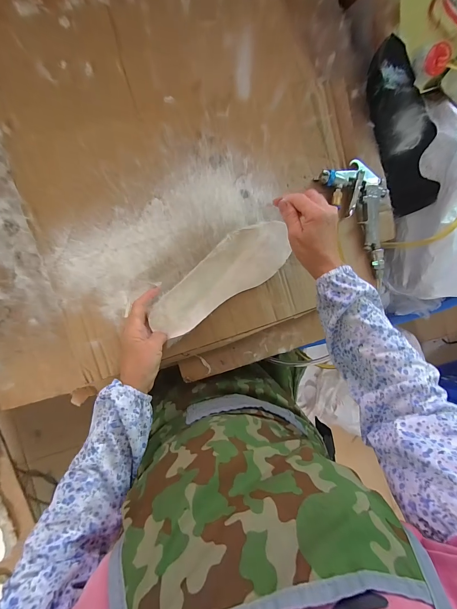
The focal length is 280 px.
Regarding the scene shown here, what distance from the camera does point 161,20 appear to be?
45.0cm

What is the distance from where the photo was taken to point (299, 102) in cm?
47.7

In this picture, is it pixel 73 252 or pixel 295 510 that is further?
pixel 73 252

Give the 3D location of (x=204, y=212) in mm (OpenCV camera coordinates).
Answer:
(-41, -154, 460)

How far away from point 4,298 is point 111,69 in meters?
0.410

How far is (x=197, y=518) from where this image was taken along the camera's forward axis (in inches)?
8.17

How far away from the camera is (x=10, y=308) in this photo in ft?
1.524

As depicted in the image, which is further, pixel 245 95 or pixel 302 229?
pixel 245 95

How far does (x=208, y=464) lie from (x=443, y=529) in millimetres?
192

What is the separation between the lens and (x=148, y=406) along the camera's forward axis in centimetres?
36.0

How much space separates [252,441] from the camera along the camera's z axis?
307 millimetres

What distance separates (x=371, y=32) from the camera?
50.3 cm

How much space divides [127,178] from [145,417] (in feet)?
1.203

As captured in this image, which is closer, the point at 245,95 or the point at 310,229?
the point at 310,229

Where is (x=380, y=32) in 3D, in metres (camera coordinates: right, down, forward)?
(0.270, -0.484, 0.490)

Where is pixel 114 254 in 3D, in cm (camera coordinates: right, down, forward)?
(-18.4, -8.0, 44.3)

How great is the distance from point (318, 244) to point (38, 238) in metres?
0.414

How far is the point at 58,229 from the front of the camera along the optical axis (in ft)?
1.424

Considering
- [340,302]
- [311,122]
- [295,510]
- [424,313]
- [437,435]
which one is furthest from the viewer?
[424,313]

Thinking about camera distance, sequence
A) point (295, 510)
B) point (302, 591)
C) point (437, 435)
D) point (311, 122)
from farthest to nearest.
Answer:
point (311, 122), point (437, 435), point (295, 510), point (302, 591)

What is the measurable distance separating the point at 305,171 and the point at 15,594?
646mm

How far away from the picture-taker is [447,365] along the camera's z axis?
1259 mm

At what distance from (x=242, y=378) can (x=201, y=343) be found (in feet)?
0.421
